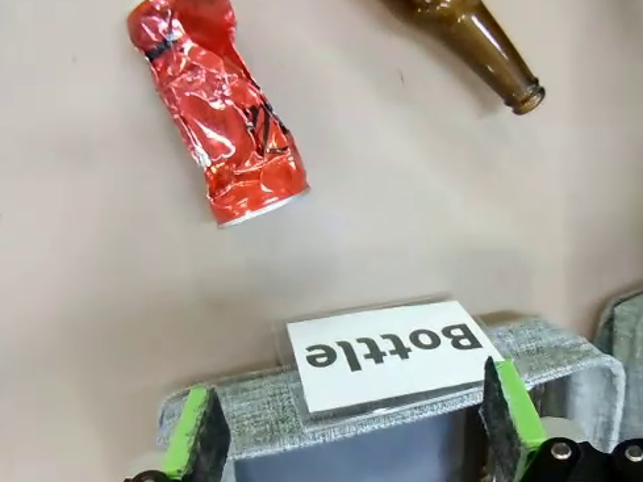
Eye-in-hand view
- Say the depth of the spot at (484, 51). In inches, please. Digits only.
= 9.8
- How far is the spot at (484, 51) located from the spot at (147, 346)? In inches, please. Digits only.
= 10.1
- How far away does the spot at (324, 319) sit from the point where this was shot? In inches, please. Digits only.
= 10.9
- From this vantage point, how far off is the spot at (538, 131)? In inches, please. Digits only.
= 12.0
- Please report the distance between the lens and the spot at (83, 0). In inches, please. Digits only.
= 8.8
